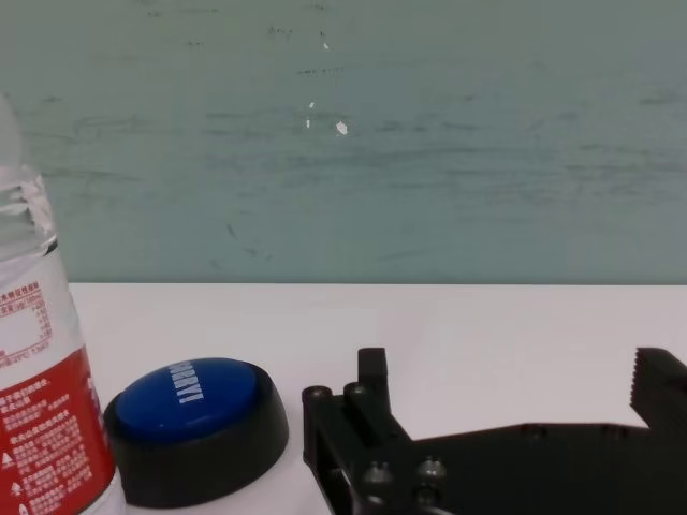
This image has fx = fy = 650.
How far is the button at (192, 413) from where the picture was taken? 283mm.
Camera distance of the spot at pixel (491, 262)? 487mm.
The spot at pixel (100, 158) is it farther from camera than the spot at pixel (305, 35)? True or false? True.
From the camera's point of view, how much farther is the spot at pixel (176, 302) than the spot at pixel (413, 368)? 144mm.
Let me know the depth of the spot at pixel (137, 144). 536mm.
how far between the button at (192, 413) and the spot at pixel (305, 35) 296mm.
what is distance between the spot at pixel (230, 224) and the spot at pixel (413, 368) 230mm.
